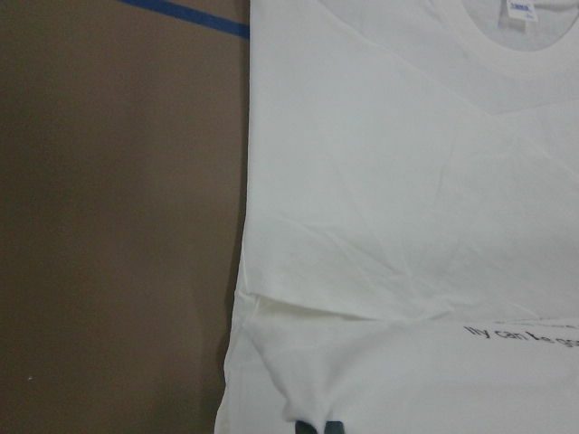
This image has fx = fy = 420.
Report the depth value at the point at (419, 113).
~0.342 m.
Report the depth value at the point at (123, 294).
~0.300 m.
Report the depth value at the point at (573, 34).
~0.383 m.
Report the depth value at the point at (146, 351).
~0.302 m.
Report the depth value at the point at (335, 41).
~0.328 m.
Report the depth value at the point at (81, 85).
~0.288 m.
